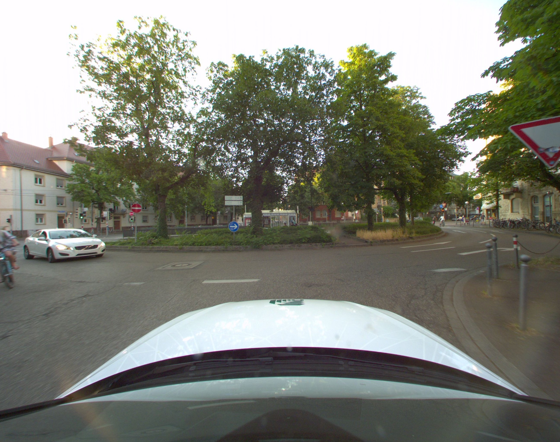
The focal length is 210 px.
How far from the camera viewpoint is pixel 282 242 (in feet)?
39.3

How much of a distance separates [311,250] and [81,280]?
8.56 metres

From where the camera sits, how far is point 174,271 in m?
6.67

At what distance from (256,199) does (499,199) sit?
34.8 meters

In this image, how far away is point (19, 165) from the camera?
29535 mm

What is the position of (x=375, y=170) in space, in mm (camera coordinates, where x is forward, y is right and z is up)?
(13194, 5767, 3080)

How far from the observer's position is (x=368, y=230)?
53.1 ft

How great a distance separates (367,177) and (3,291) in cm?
1772

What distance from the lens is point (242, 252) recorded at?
11049 mm

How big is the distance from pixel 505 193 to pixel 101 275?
1587 inches

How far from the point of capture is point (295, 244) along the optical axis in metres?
11.7

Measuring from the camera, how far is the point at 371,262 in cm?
724

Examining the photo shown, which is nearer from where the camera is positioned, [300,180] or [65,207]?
[300,180]

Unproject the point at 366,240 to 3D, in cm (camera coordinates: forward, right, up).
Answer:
(1281, 505, -128)

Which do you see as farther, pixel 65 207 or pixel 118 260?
pixel 65 207

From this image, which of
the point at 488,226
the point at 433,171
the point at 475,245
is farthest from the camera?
the point at 488,226

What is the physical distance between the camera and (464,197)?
6870cm

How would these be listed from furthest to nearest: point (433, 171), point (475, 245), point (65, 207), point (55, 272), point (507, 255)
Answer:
point (65, 207)
point (433, 171)
point (475, 245)
point (507, 255)
point (55, 272)

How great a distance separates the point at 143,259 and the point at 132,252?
3879 millimetres

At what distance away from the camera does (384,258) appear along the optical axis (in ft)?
25.7

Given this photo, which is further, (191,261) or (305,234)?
(305,234)

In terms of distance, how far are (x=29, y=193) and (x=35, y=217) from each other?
3566 millimetres

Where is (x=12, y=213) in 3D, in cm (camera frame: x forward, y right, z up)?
(2925, -3793, 84)
